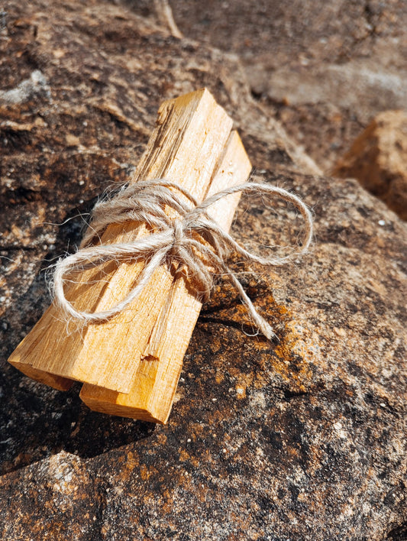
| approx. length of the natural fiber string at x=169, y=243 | 71 millimeters |
